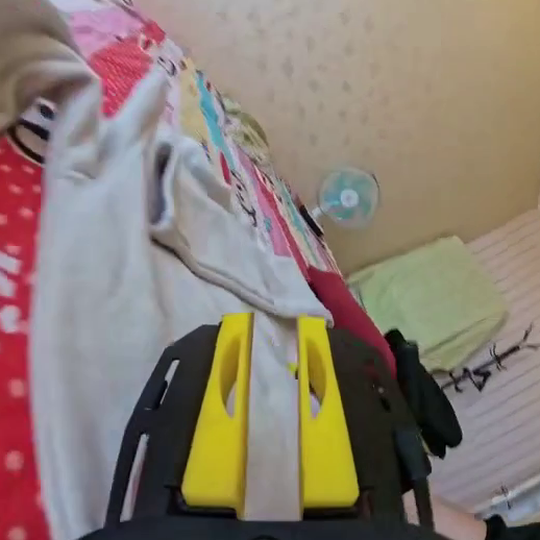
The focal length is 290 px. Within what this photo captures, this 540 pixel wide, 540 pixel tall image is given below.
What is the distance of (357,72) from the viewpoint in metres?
1.820

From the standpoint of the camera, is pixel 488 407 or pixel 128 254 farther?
pixel 488 407

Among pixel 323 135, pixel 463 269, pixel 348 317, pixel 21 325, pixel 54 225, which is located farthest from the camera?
pixel 463 269

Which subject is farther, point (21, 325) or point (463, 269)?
point (463, 269)

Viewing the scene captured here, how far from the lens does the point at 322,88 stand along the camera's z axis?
6.183 feet

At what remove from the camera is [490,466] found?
6.937 feet

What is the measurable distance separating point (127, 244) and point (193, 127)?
741mm

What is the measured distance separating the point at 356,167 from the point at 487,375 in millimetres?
2612

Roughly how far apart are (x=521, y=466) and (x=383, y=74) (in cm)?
390.2

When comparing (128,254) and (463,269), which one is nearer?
(128,254)

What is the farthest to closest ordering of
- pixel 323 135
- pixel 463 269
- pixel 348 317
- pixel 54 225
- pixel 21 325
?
pixel 463 269, pixel 323 135, pixel 348 317, pixel 54 225, pixel 21 325

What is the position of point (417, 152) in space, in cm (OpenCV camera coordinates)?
(129.6, -109.4, 236.9)

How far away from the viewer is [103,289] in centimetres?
21.2

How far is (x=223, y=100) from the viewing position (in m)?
1.704

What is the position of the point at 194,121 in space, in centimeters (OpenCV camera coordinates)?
(-24.8, -49.9, 90.9)

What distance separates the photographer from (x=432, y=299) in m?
2.927

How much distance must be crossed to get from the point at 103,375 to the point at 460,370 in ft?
11.664

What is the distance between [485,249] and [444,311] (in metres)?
1.218

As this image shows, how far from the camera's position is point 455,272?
2.961 m

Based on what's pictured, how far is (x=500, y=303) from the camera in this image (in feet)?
8.599

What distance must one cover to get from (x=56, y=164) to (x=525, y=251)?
437.1cm

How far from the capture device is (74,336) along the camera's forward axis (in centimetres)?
17.1

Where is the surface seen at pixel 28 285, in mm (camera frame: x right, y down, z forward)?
(-173, 3, 170)
